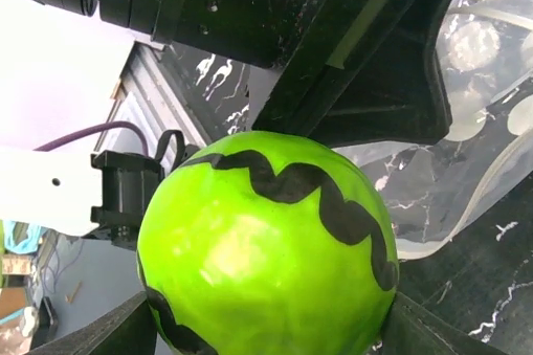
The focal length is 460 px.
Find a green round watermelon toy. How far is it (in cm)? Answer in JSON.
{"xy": [269, 253], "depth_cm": 10.9}
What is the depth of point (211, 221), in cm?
11.2
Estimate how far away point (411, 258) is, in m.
0.336
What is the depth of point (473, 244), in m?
0.306
